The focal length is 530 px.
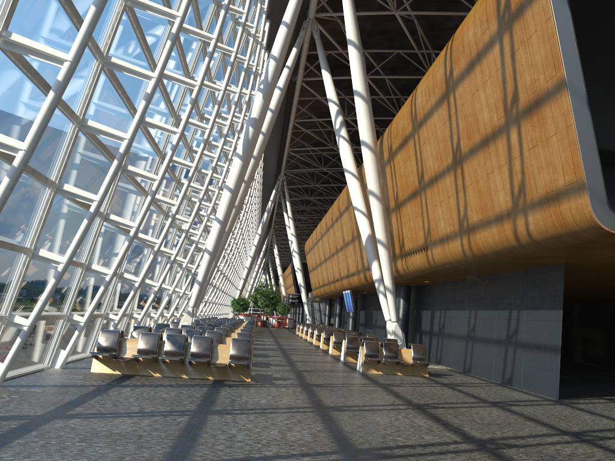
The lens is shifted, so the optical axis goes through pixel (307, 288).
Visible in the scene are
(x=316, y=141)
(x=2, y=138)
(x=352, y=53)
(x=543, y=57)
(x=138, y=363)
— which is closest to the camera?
(x=2, y=138)

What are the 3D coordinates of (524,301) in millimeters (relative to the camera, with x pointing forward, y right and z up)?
(13518, 5528, -349)

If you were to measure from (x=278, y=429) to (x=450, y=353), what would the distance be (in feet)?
41.7

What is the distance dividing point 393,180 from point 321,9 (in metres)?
13.8

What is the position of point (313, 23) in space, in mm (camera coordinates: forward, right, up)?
(23330, 278, 11649)

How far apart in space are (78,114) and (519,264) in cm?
994

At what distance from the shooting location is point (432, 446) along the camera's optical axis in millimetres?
6362

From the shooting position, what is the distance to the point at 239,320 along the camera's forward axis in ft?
105

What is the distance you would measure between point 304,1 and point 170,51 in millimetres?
15577

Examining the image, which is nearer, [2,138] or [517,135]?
[2,138]

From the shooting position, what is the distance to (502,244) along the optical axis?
11.1 metres

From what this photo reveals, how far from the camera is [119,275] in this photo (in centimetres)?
1381

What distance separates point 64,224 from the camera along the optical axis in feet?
31.2

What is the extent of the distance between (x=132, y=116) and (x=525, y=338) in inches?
416

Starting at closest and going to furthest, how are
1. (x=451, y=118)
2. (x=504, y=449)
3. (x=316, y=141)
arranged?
(x=504, y=449) → (x=451, y=118) → (x=316, y=141)

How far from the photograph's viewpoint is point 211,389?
9638 millimetres

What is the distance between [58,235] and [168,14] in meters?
4.23

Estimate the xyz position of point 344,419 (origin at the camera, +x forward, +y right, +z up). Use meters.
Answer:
(7.65, 0.53, -1.91)

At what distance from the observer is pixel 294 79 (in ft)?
97.5

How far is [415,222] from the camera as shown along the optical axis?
53.2 feet

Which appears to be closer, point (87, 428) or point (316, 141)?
point (87, 428)

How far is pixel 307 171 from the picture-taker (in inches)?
2232

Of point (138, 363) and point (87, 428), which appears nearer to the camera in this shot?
point (87, 428)
